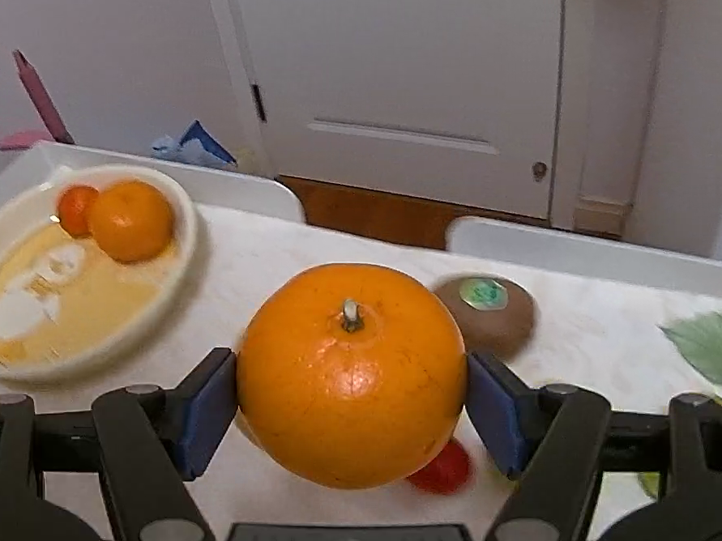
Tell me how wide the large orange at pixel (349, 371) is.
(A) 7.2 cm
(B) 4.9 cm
B

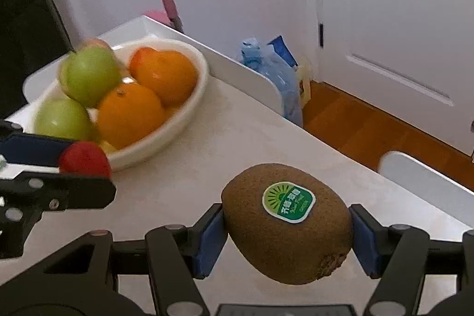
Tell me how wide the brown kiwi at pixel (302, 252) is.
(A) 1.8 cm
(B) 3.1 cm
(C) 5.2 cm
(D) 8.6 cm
C

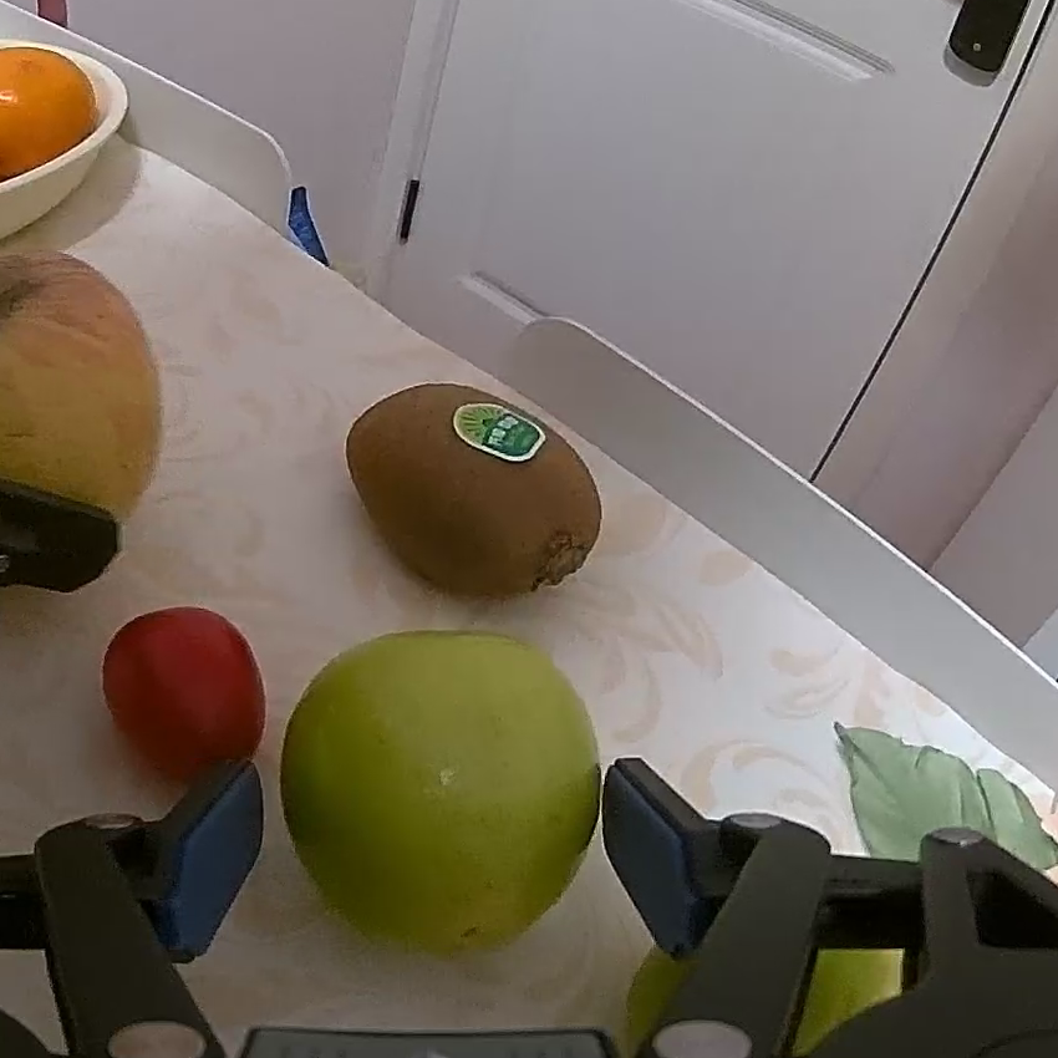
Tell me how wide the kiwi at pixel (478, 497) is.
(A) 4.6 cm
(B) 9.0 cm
A

